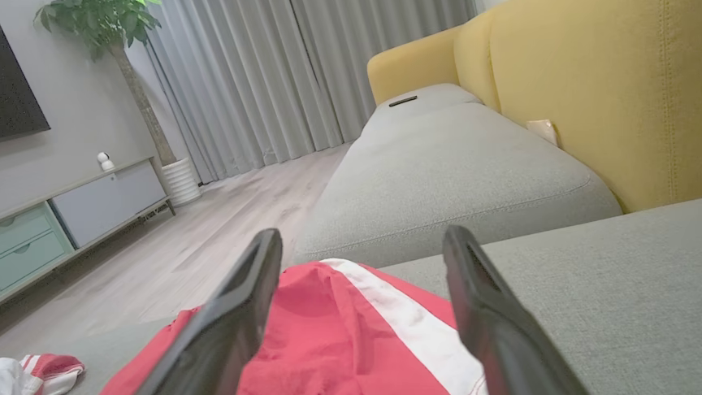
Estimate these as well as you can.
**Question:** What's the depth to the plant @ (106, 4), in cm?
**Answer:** About 294.9 centimeters.

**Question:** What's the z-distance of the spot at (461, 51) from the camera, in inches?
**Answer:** About 85.8 inches.

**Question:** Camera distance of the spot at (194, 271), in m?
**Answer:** About 1.797 meters.

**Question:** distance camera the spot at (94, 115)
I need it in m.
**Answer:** About 3.084 meters.

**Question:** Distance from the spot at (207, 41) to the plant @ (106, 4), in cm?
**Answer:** About 95.6 centimeters.

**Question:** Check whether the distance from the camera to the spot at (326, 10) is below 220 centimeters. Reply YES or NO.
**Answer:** NO.

